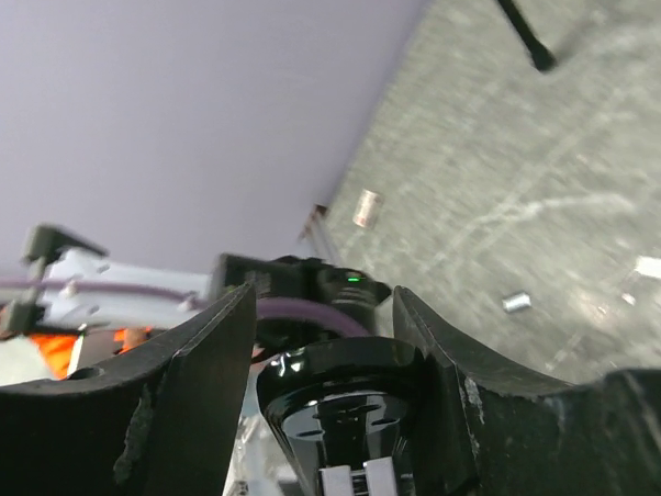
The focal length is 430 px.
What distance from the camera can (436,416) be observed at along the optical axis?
0.081m

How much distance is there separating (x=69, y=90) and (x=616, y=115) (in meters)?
0.689

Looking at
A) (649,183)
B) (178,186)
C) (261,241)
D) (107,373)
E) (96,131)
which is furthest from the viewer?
(261,241)

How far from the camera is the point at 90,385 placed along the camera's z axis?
0.200 feet

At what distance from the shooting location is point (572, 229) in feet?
1.188

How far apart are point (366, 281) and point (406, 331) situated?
8.04 inches

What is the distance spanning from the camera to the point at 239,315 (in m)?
0.124

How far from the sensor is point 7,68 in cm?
59.3

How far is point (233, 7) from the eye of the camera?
61.7cm

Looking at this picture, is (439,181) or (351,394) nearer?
(351,394)

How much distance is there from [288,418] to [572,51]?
17.36 inches

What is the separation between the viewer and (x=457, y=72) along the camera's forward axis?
0.549 metres

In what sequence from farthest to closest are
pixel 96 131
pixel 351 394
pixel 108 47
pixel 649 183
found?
pixel 96 131 → pixel 108 47 → pixel 649 183 → pixel 351 394

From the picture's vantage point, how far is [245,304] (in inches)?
5.13

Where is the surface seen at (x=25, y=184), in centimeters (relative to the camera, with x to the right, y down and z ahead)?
(-48.9, -10.1, 69.4)

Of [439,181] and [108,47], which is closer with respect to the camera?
[439,181]

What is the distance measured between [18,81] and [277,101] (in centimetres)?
36.7

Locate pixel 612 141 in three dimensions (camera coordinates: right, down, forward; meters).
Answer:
(0.231, -0.088, 0.346)

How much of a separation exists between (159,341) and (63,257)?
0.328 meters

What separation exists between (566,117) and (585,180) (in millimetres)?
69

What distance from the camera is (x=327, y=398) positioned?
4.00 inches

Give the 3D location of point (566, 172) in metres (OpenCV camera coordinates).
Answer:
(0.211, -0.067, 0.380)

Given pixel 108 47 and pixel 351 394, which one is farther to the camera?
pixel 108 47
